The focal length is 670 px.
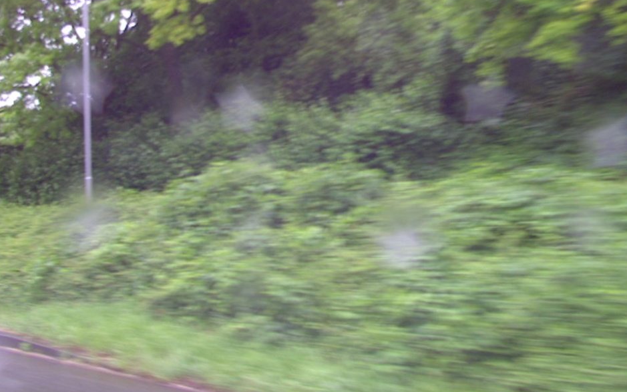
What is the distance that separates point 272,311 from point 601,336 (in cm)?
303

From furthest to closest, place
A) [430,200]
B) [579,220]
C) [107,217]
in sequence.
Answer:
1. [107,217]
2. [430,200]
3. [579,220]

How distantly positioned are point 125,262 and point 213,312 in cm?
239

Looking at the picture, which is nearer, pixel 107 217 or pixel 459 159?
pixel 107 217

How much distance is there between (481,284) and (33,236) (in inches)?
364

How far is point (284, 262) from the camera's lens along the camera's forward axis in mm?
7807

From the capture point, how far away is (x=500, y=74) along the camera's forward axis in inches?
526

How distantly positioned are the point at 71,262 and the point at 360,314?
5.78m

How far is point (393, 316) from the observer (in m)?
6.41

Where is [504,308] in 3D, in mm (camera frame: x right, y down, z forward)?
(1625, 944, 5866)

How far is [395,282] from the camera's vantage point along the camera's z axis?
20.9 ft

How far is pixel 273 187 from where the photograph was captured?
9.31 metres

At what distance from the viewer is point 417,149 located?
14.3m

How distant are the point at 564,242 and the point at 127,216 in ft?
23.9

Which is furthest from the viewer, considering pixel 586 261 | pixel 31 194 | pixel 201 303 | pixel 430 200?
pixel 31 194

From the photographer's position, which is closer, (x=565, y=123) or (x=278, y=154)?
(x=565, y=123)

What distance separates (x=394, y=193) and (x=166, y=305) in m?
3.43

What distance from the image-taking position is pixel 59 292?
392 inches

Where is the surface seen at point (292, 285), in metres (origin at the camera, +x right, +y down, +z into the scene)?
(-0.22, 0.91, 6.92)

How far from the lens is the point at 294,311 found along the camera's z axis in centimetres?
665

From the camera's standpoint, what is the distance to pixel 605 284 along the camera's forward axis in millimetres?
5509

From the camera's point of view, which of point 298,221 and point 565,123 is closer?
point 298,221

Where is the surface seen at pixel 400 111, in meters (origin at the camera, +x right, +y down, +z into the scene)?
(1.78, -1.68, 14.03)
